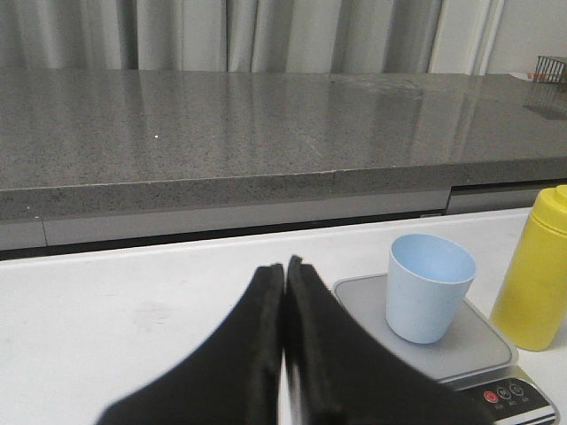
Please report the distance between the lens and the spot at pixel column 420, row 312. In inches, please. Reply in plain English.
The depth of the spot at pixel column 420, row 312 is 14.8 inches.

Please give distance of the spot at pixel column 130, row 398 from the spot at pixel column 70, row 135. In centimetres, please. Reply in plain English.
Taking depth into account, the spot at pixel column 130, row 398 and the spot at pixel column 70, row 135 are 66.1 centimetres apart.

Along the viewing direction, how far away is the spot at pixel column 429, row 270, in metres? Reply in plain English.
In camera coordinates, the spot at pixel column 429, row 270 has a depth of 0.413 metres.

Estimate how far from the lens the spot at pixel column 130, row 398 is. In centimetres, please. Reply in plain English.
Measured from the camera, the spot at pixel column 130, row 398 is 6.1 centimetres away.

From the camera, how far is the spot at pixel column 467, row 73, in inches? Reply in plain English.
Measured from the camera, the spot at pixel column 467, row 73 is 50.8 inches away.

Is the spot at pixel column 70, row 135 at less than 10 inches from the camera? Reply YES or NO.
NO

